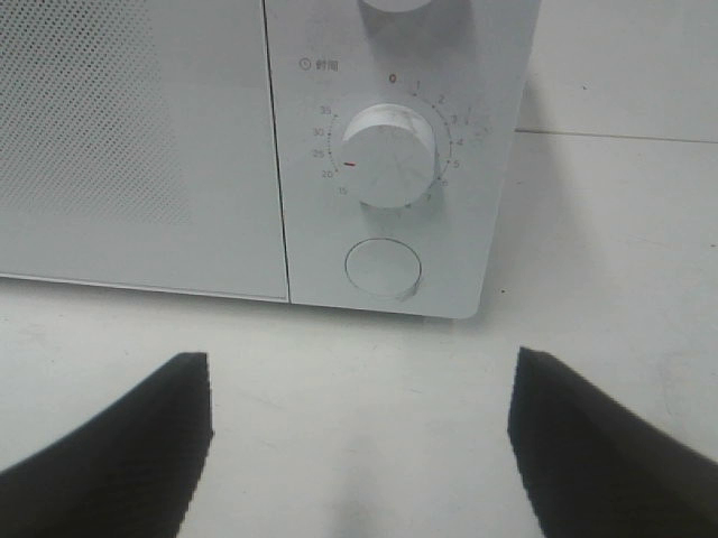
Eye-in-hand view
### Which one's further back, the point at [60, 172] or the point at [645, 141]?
the point at [645, 141]

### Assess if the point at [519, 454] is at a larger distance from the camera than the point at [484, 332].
nope

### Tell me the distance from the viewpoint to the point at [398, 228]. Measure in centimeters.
24.7 cm

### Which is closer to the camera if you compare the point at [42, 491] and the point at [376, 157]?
the point at [42, 491]

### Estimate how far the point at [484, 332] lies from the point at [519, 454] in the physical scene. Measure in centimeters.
18.2 cm

